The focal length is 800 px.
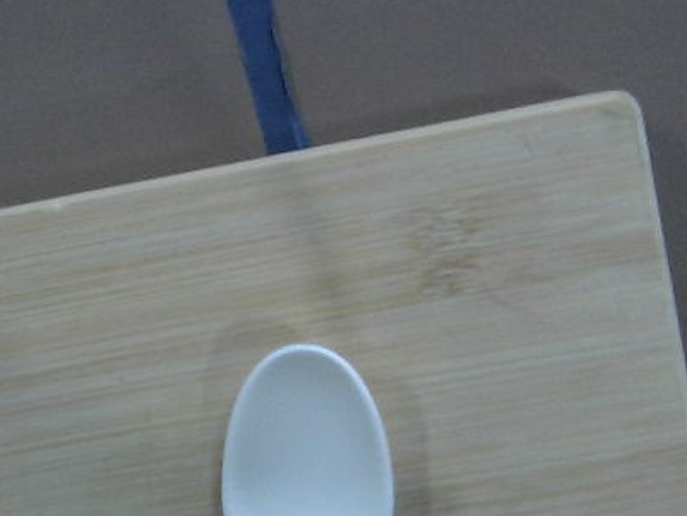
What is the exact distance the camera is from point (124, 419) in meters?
0.17

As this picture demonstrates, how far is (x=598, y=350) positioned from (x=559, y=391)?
0.46 inches

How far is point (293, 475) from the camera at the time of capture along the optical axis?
15.8 centimetres

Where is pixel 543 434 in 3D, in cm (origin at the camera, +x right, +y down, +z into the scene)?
(4.1, 3.7, 17.1)

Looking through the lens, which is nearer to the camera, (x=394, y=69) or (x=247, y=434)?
(x=247, y=434)

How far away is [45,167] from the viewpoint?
0.18 m

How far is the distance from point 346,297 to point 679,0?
3.93 inches

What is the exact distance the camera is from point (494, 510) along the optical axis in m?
0.17

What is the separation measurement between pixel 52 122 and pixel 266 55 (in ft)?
0.17

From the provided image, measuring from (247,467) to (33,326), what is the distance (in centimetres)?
5.5

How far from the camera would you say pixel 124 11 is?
0.18 m

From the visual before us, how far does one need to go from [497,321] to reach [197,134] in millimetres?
78

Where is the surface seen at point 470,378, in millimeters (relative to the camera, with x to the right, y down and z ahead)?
(26, 25, 170)

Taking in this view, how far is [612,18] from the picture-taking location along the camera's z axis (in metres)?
0.18

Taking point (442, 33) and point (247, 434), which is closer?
point (247, 434)

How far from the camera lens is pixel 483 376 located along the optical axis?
17.0 centimetres

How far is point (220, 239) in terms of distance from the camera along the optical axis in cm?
16.7

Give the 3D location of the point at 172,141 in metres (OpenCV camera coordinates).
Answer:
(-0.040, -0.027, 0.181)

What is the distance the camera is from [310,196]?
0.549ft
